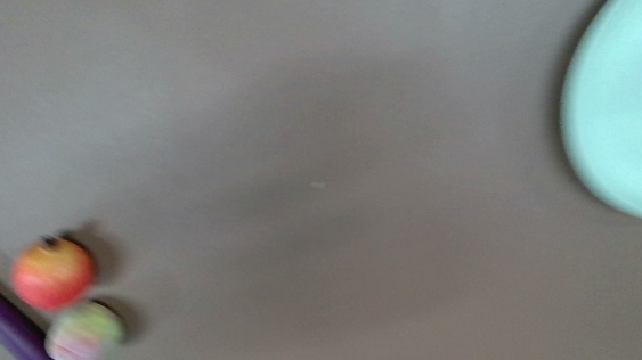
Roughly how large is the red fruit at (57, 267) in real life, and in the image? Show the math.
Actual size ≈ 8.0 cm
Endpoints: (24, 301), (79, 246)
Apparent size = √((79 − 24)² + (301 − 246)²) = 78 px
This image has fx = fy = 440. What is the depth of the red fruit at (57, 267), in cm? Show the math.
Depth = focal length × actual size ÷ apparent size = 440 × 8.0 ÷ 78 = 45.1 cm
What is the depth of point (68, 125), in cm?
45.5
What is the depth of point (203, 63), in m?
0.407
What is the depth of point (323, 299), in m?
0.497
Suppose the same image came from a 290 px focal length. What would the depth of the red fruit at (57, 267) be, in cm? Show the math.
Depth = focal length × actual size ÷ apparent size = 290 × 8.0 ÷ 78 = 29.7 cm
